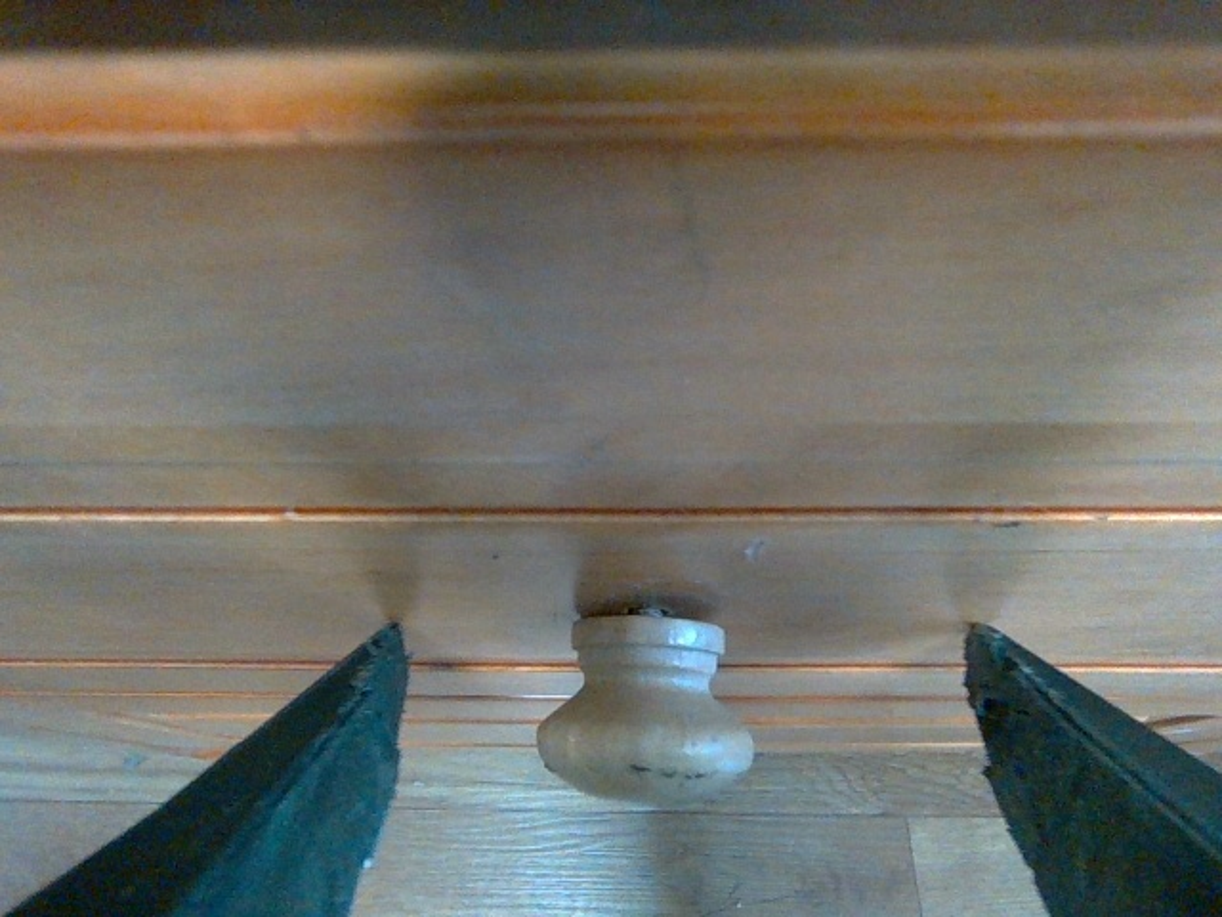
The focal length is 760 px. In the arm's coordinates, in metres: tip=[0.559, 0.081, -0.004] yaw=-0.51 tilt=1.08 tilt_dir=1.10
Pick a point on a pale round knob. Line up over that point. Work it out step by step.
Pale round knob: at (648, 705)
Going straight down, the gripper lands at: (671, 638)
Error right in the picture: about -0.003 m
Error up in the picture: about -0.011 m
Picture right, in the arm's axes = (cos(yaw), sin(yaw)) = (cos(-0.51), sin(-0.51)) = (0.873, -0.488)
Picture up, in the arm's axes = (-sin(yaw), cos(yaw)) = (0.488, 0.873)
Move = error right * picture right + error up * picture up = -0.003 * (0.873, -0.488) + (-0.011) * (0.488, 0.873) = (-0.008, -0.008) m
Target = tip + move = (0.559, 0.081) + (-0.008, -0.008) = (0.551, 0.073) m
Distance to move = sqrt((-0.008)^2 + (-0.008)^2) = 0.011 m
Lined up before moving (within 0.02 m)? 0.011 < 0.02, so yes
